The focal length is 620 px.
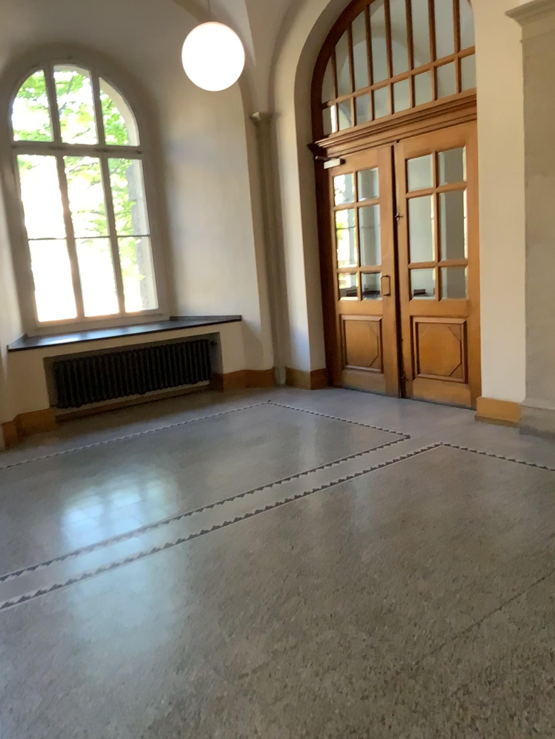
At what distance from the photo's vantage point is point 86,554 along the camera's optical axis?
137 inches

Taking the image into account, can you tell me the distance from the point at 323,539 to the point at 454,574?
0.77 meters

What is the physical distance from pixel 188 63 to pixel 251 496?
3.31m

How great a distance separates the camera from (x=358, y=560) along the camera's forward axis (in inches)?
126

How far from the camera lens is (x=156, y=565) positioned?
329cm

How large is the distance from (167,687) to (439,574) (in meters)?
1.38

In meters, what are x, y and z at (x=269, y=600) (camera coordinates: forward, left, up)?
(2.88, 0.03, -1.12)

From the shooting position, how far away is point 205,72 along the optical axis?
4746 millimetres

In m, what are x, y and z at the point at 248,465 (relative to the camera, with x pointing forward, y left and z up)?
(4.82, 0.22, -0.81)

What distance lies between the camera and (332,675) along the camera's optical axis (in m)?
2.33

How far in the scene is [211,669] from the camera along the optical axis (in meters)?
2.42

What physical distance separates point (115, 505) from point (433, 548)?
83.6 inches

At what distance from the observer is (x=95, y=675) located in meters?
2.43

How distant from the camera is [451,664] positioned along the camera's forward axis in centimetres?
234

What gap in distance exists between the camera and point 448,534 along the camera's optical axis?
134 inches

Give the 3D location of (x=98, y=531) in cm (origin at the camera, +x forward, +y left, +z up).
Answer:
(377, 109, -104)
